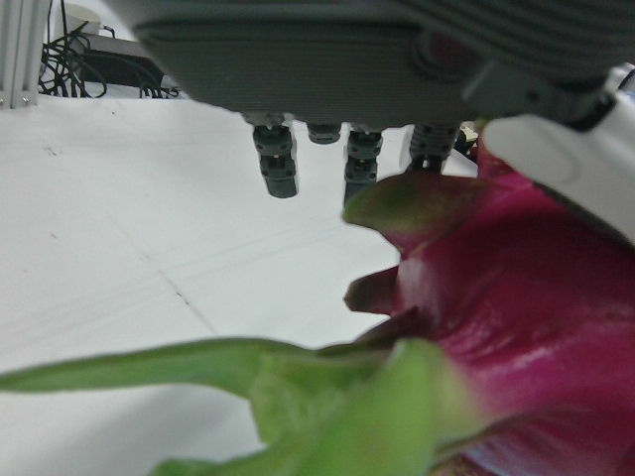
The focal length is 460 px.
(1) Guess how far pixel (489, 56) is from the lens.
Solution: Around 69mm.
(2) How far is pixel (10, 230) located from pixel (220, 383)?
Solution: Somewhere around 410mm.
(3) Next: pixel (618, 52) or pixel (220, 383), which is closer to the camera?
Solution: Pixel (618, 52) is closer to the camera.
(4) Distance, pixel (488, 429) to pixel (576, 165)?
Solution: Approximately 57mm.
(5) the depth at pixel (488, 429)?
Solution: About 97mm.
